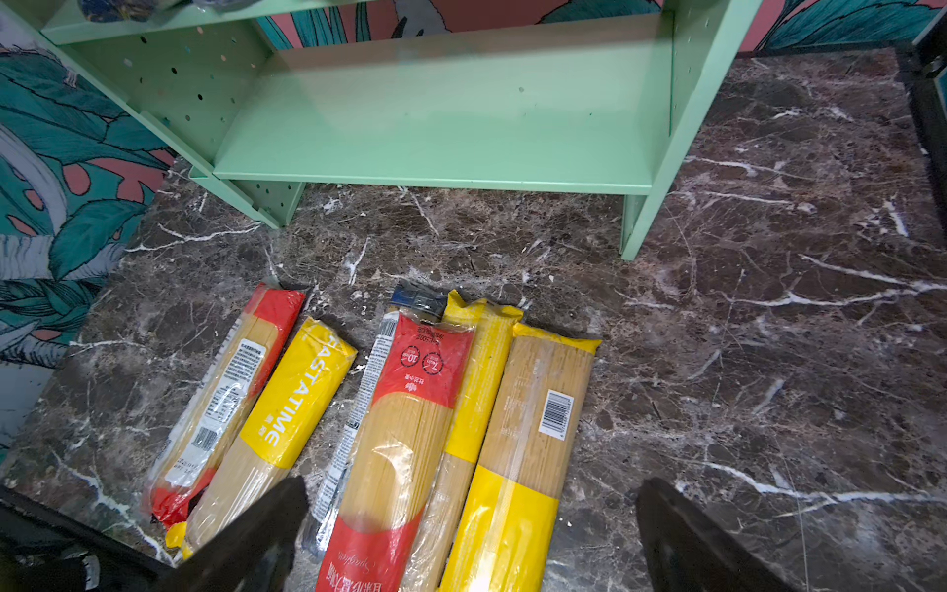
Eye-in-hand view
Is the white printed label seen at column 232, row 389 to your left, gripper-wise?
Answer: yes
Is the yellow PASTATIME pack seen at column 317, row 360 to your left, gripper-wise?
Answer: yes
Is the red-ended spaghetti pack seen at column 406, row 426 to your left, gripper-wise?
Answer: yes
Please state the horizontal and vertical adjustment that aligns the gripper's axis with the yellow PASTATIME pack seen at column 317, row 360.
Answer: In the gripper's frame, pointing the fingers straight at the yellow PASTATIME pack seen at column 317, row 360 calls for a shift of 17.6 cm to the left and 14.4 cm down.
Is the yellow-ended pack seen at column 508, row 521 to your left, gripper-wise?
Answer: no
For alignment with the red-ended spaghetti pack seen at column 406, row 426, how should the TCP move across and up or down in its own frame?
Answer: It's 5.6 cm to the left and 14.5 cm down in the gripper's frame.
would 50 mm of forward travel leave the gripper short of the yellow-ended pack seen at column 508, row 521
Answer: yes
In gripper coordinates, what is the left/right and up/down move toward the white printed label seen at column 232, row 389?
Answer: The sideways and vertical offset from the gripper's axis to the white printed label seen at column 232, row 389 is 28.4 cm to the left and 17.8 cm down.
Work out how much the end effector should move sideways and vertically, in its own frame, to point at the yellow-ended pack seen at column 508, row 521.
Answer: To line the gripper up with the yellow-ended pack seen at column 508, row 521 in its own frame, it should move 3.7 cm to the right and 20.3 cm down.
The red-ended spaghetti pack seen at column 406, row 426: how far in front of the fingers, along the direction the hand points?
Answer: Something like 16.8 cm.
